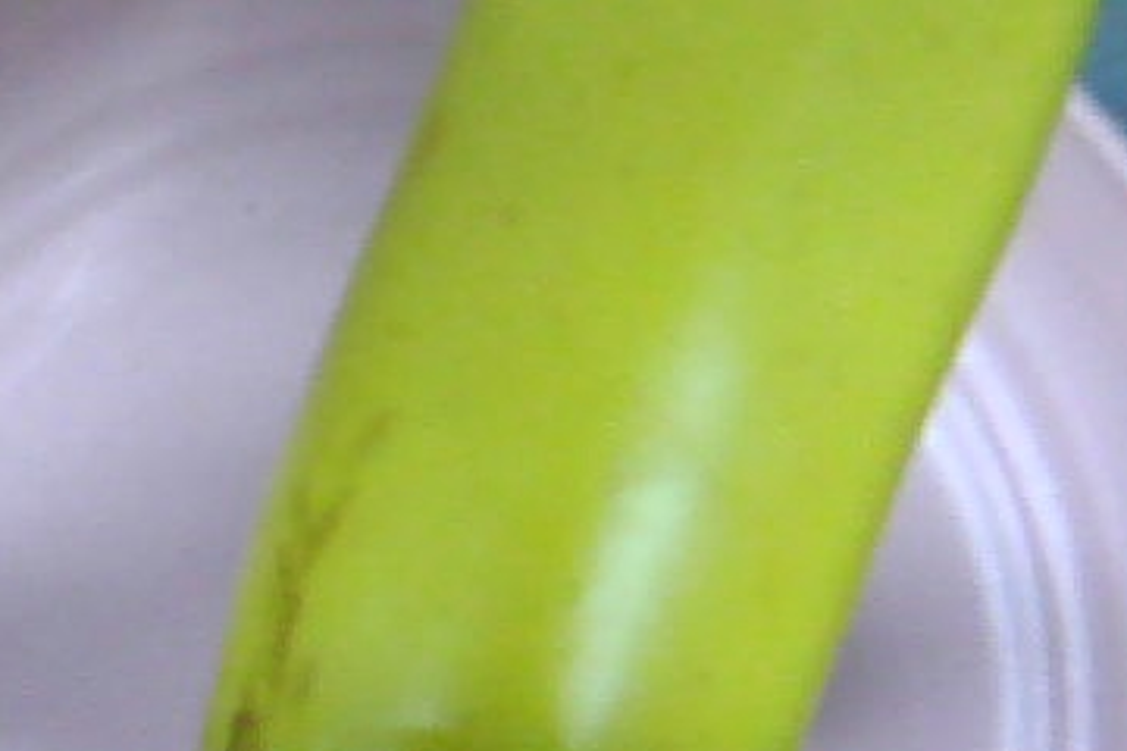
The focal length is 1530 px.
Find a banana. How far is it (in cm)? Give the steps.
Location: (693, 233)
Endpoints: (264, 527), (813, 701)
Apparent span = √((813 − 264)² + (701 − 527)²) = 576 px
Actual span ≈ 3.6 cm
Distance = focal length × actual span / apparent span = 1530 × 3.6 / 576 = 9.6 cm
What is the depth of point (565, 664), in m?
0.09
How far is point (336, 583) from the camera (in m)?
0.09
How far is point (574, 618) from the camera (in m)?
0.09
